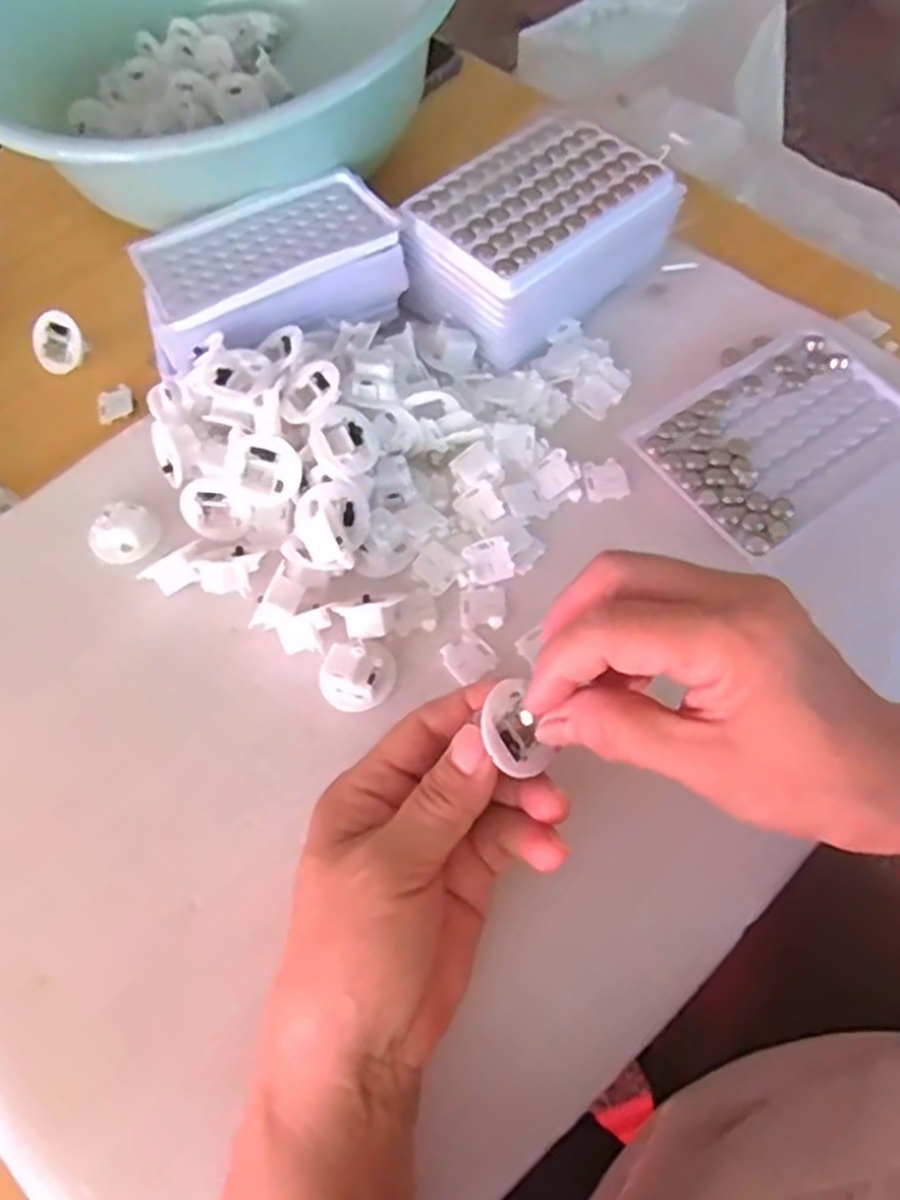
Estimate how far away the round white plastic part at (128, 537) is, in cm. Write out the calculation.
Edge pixels: (88, 533), (161, 533)
True span ≈ 3.4 cm
Apparent span = 161 - 88 = 73 px
Focal length ≈ 790 px
Distance = focal length * true span / apparent span = 790 * 3.4 / 73 = 36.8 cm
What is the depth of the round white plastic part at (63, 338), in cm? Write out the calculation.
Edge pixels: (57, 309), (57, 376)
True span ≈ 3.7 cm
Apparent span = 376 - 309 = 67 px
Distance = focal length * true span / apparent span = 790 * 3.7 / 67 = 43.6 cm
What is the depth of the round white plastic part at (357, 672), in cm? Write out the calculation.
Edge pixels: (318, 676), (396, 676)
True span ≈ 3.3 cm
Apparent span = 396 - 318 = 78 px
Distance = focal length * true span / apparent span = 790 * 3.3 / 78 = 33.4 cm
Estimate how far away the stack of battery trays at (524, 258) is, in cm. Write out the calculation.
Edge pixels: (416, 313), (640, 150)
True span ≈ 14.8 cm
Apparent span = sqrt((640 - 416)^2 + (313 - 150)^2) = 277 px
Distance = focal length * true span / apparent span = 790 * 14.8 / 277 = 42.2 cm
